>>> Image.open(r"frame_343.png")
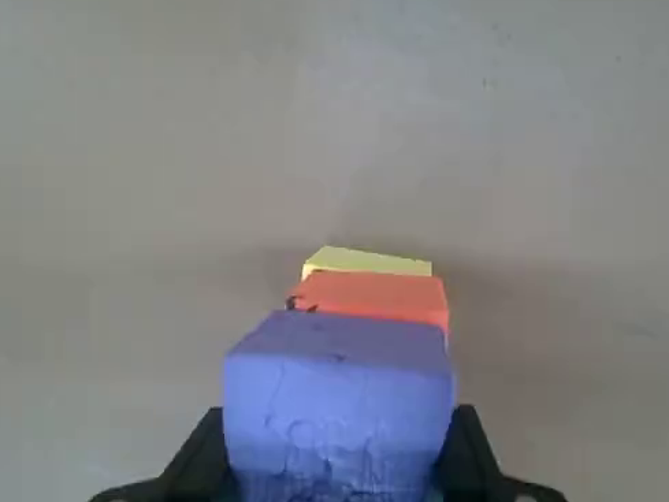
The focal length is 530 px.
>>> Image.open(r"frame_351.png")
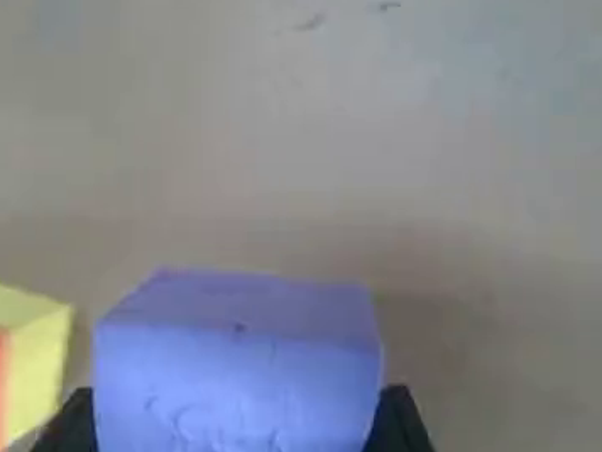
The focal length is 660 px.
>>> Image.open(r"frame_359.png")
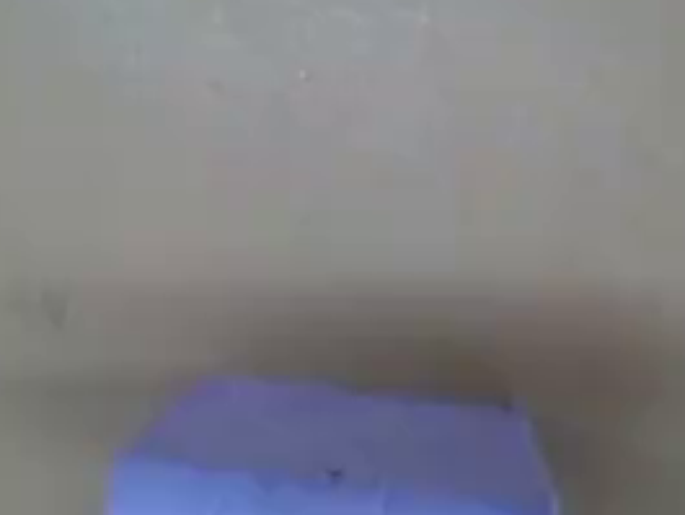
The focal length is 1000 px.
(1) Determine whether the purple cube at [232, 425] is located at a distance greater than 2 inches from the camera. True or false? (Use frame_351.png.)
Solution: true
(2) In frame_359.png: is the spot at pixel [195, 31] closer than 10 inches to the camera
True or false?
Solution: true
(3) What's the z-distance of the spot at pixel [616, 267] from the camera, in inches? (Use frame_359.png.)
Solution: About 7.0 inches.
